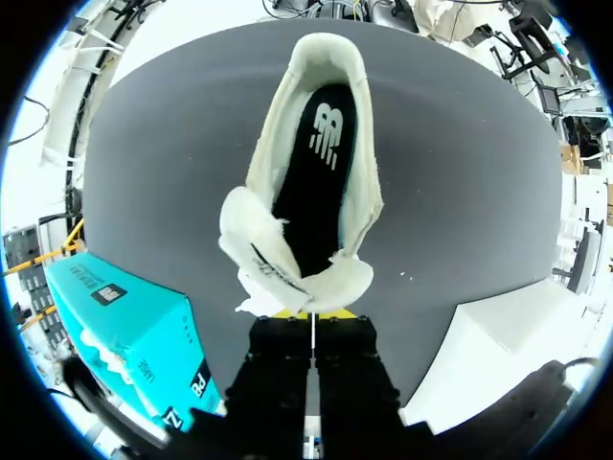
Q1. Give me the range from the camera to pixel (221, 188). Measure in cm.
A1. 21.5cm.

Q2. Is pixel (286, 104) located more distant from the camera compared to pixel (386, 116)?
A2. No.

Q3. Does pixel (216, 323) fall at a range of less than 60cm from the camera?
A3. Yes.

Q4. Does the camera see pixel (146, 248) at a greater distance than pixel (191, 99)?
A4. Yes.

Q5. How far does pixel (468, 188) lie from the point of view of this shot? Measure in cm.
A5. 20.6cm.

